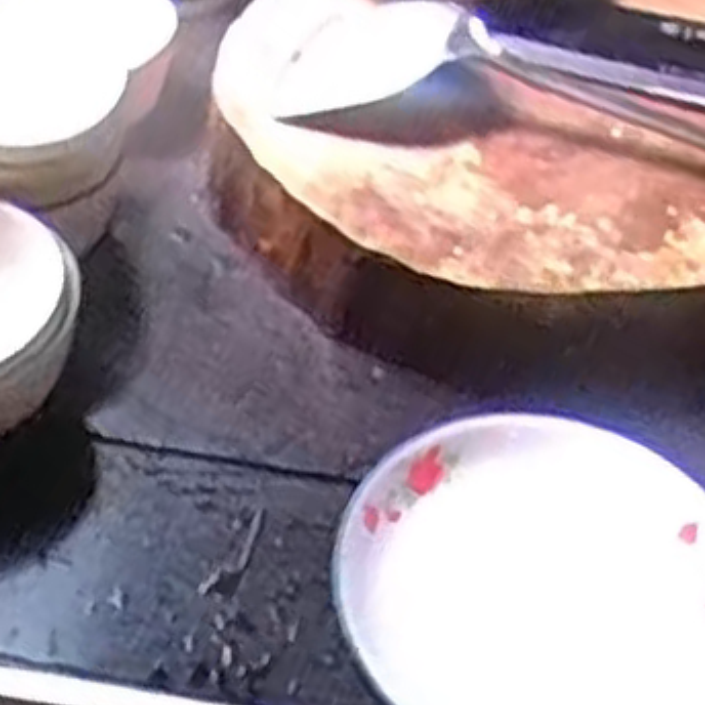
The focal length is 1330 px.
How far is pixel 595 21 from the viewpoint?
0.805 metres

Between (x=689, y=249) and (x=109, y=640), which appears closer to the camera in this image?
(x=109, y=640)

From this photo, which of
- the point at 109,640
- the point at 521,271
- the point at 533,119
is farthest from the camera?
the point at 533,119

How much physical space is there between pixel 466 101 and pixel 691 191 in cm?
13.2

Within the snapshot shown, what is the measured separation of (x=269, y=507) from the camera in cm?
65.8

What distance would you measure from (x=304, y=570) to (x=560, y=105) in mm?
303

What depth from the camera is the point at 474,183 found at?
0.715 meters

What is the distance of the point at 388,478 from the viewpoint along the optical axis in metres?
0.638

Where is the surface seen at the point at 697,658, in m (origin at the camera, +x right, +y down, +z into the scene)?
(0.154, 0.137, 0.598)

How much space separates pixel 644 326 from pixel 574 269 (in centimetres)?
5.0

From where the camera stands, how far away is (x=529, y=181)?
2.350ft

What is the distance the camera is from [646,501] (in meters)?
0.647

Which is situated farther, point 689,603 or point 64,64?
point 64,64

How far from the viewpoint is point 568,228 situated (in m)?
0.694

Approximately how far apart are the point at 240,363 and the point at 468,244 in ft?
0.454

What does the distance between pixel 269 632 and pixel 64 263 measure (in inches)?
8.03

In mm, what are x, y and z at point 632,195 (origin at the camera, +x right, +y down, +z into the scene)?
(150, -84, 712)

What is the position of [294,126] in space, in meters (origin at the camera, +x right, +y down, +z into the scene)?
(-0.032, -0.126, 0.733)

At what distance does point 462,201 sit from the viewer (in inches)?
27.80

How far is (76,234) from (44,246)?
24 mm

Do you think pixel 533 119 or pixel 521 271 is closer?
pixel 521 271

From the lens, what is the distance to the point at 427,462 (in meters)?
0.655

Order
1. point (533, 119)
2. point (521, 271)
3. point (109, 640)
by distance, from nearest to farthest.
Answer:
1. point (109, 640)
2. point (521, 271)
3. point (533, 119)
